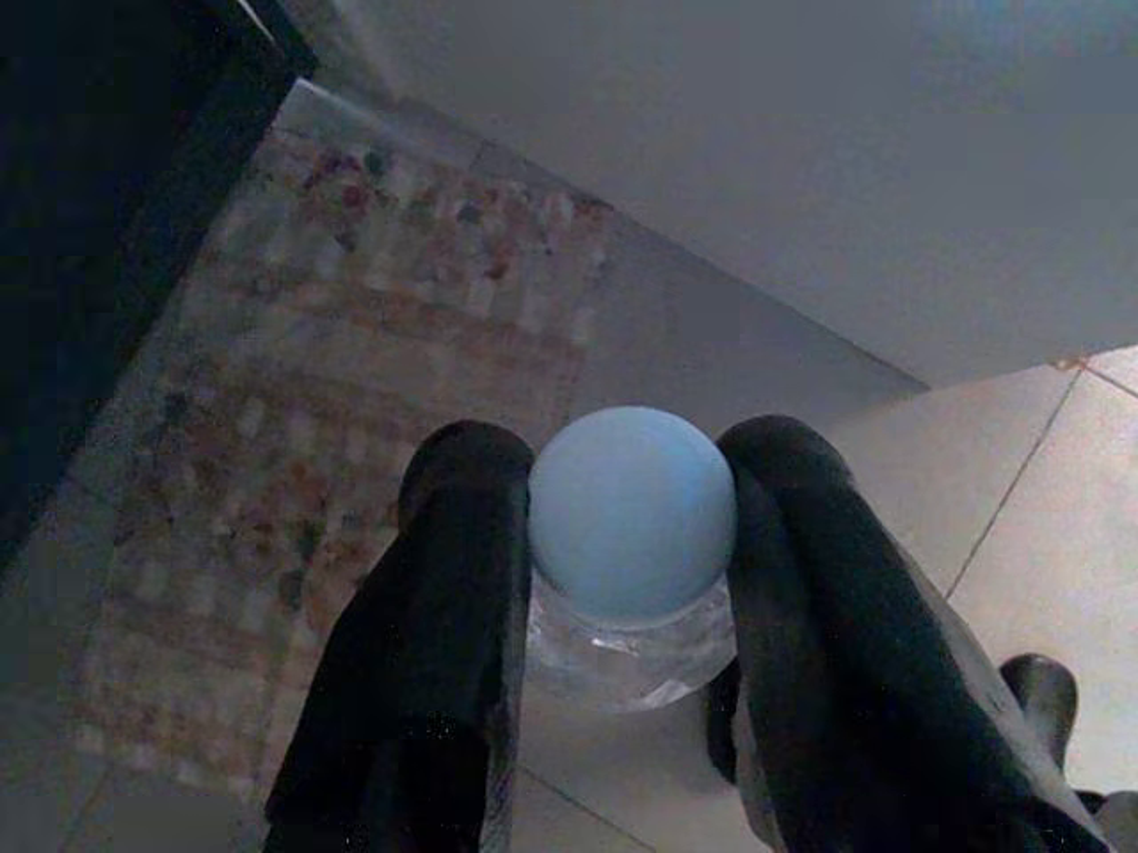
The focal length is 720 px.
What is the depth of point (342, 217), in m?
0.690
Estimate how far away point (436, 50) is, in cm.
55.4
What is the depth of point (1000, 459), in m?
0.637
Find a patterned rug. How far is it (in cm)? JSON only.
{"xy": [381, 294], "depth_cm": 68.4}
